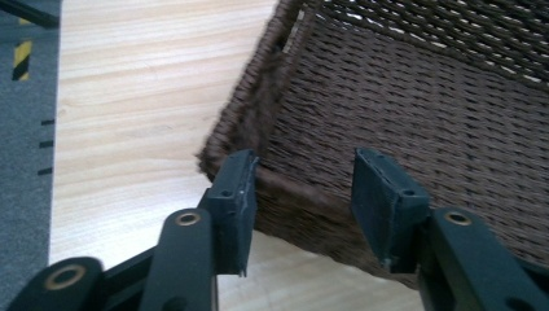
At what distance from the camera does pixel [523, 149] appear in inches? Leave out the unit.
10

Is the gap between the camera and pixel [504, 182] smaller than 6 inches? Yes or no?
no

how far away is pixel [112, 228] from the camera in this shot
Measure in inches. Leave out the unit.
8

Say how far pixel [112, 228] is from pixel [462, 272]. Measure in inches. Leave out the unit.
9

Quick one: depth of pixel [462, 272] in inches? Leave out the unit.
2

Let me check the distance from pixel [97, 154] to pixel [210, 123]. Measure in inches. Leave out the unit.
4

